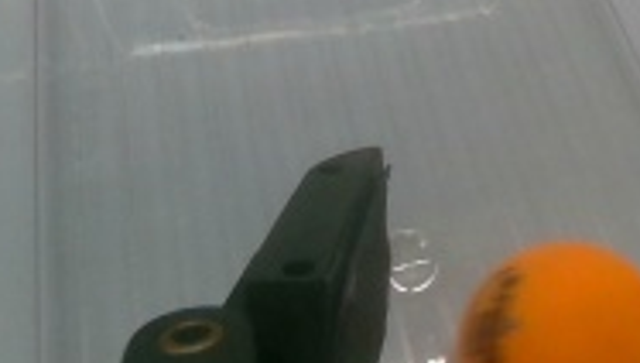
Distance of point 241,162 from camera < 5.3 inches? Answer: No.
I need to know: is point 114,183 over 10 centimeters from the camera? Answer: Yes.
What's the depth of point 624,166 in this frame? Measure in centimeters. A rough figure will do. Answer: From where the picture was taken, point 624,166 is about 18 centimeters away.
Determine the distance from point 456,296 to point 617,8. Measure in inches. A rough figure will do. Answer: The distance from point 456,296 to point 617,8 is 4 inches.
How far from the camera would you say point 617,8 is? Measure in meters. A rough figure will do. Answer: Point 617,8 lies at roughly 0.21 meters from the camera.
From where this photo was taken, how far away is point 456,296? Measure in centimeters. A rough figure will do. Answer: Relative to the camera, point 456,296 sits at a depth of 17 centimeters.
